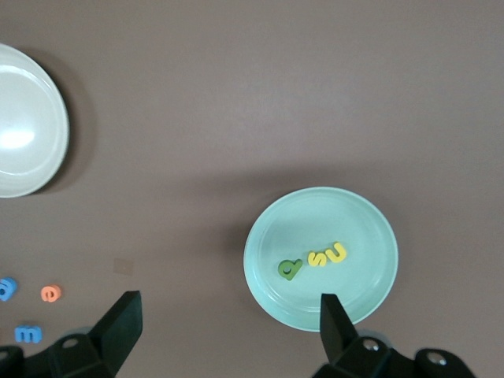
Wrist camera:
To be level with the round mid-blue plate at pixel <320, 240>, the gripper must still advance 0.246 meters.
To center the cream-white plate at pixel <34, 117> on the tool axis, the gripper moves 0.290 meters left and 0.130 meters up.
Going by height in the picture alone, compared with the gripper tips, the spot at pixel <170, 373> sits lower.
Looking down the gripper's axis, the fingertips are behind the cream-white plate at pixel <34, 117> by 0.273 meters.
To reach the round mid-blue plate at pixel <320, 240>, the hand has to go right.
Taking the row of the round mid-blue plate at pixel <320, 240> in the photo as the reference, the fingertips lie below it.
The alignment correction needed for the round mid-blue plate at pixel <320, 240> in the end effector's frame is 0.104 meters right and 0.037 meters down.
